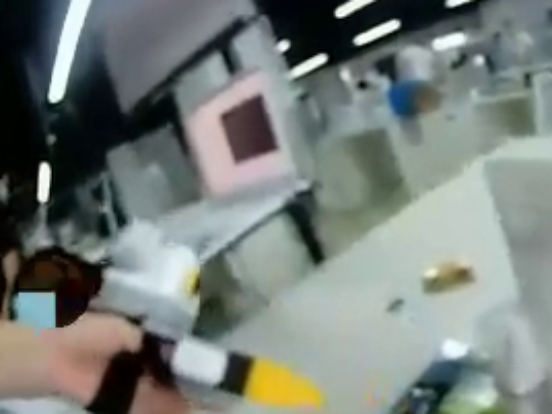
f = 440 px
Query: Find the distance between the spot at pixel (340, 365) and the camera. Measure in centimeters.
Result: Roughly 42.6 centimeters.
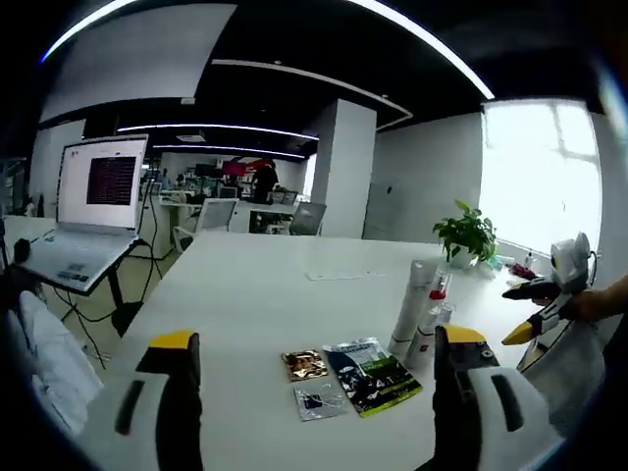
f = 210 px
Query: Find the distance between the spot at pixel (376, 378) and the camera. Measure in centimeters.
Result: Roughly 25.9 centimeters.
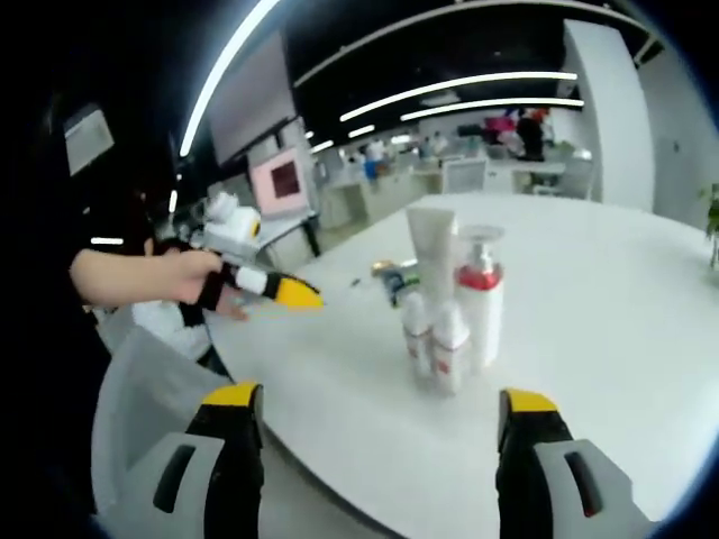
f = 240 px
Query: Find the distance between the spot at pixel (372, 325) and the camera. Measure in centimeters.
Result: Roughly 38.4 centimeters.
